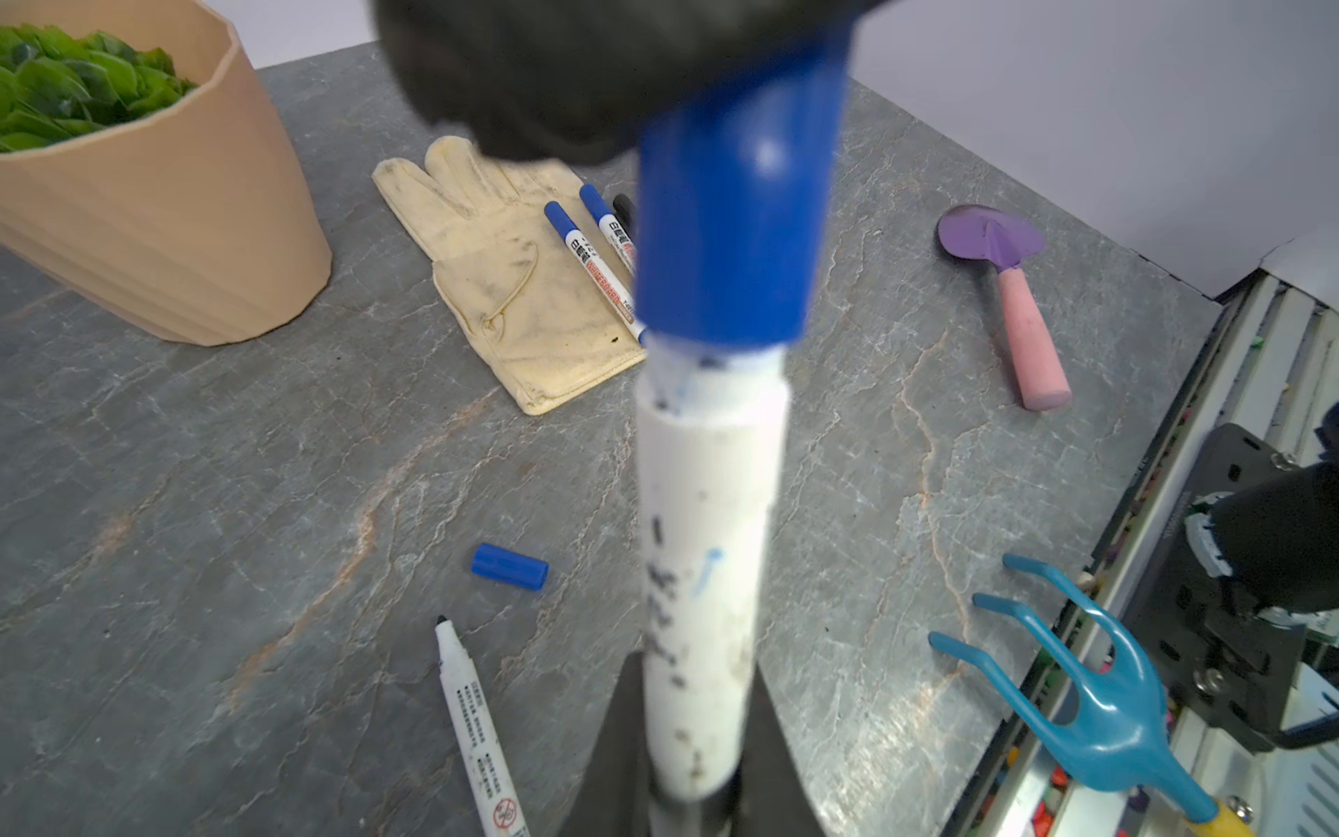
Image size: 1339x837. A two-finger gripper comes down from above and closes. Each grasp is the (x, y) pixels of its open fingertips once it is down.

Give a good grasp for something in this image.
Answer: [[497, 611], [527, 534]]

